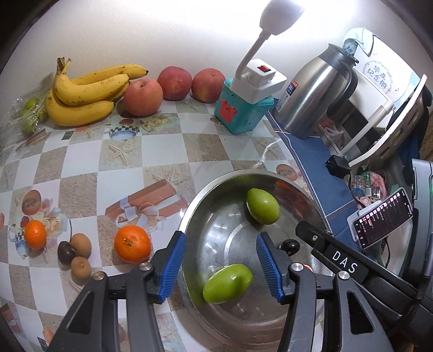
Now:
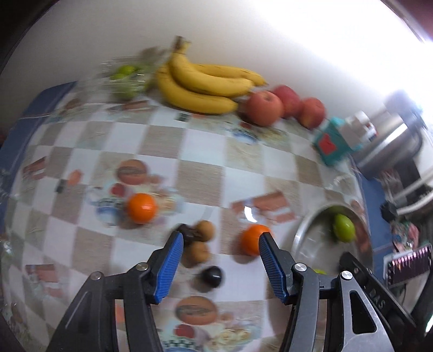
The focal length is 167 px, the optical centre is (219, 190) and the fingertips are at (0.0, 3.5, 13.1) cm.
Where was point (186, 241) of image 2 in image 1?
[66, 258]
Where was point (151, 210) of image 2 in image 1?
[39, 234]
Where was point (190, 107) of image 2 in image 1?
[74, 123]
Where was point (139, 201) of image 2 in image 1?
[29, 229]
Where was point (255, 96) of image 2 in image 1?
[129, 88]
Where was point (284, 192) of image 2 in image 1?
[169, 179]
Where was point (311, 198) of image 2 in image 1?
[210, 176]
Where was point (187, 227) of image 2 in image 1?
[66, 244]
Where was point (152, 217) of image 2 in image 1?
[46, 241]
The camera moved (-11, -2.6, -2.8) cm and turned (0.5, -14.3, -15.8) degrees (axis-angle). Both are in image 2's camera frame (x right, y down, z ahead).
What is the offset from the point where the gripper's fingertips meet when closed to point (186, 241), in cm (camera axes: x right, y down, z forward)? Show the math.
In image 1: (66, 258)
Lens distortion: too large to triangulate
Estimated depth ≈ 17.7 cm
Right of the camera ≈ -3.7 cm
Down from the camera ≈ 5.7 cm
From the fingertips = (right, down, depth) - fingertips = (-3.7, 5.7, 17.7) - (0.0, 3.5, 13.1) = (-3.7, 2.2, 4.6) cm
Between the fingers? no
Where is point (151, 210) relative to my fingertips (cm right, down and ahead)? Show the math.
In image 1: (39, 234)
Lens distortion: too large to triangulate
Estimated depth ≈ 17.5 cm
Right of the camera ≈ -7.7 cm
Down from the camera ≈ 2.2 cm
From the fingertips = (right, down, depth) - fingertips = (-7.7, 2.2, 17.5) - (0.0, 3.5, 13.1) = (-7.7, -1.3, 4.4) cm
Between the fingers? no
